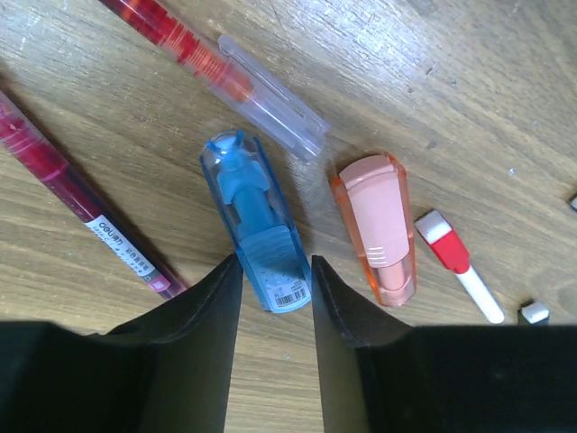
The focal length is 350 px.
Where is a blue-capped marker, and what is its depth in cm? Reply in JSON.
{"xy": [245, 189], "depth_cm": 11.9}
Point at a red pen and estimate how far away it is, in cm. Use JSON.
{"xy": [29, 146], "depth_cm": 9.9}
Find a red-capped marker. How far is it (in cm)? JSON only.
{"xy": [434, 227], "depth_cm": 15.1}
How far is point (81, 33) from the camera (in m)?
0.093
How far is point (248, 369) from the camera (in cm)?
20.2
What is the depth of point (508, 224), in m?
0.174
